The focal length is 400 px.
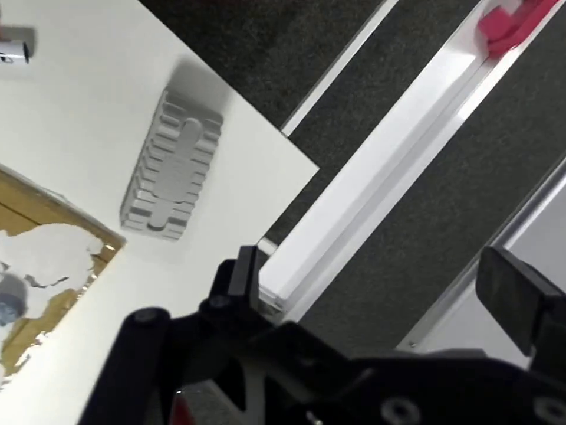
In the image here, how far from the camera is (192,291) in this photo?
477 millimetres

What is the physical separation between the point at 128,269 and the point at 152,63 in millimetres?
215

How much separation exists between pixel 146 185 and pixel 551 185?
0.391 m

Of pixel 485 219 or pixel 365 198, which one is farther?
pixel 485 219

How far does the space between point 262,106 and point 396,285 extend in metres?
0.915

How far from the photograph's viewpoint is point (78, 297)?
43.0 centimetres

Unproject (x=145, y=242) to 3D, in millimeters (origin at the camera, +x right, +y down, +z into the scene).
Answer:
(-148, 32, 436)

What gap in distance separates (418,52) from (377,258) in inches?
29.19

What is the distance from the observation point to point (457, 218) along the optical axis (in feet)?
5.295

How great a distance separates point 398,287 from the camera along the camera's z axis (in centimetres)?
164.1

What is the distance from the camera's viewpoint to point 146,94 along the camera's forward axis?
385 millimetres

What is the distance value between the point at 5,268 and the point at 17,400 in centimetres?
16.5

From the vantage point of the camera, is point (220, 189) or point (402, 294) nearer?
point (220, 189)

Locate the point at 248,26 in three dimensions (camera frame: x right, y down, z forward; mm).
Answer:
(-93, -505, 1096)

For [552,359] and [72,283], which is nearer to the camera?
[552,359]

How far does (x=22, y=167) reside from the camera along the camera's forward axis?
372mm

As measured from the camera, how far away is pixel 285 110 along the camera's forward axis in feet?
3.975

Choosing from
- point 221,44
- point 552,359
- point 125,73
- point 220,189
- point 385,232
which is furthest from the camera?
point 385,232

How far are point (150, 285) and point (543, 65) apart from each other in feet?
5.350

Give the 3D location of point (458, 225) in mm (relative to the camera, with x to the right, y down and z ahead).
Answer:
(715, 54, 1633)

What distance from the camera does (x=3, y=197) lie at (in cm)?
37.3

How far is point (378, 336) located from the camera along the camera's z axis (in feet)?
5.556

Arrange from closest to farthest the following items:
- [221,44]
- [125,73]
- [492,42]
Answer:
[125,73], [492,42], [221,44]
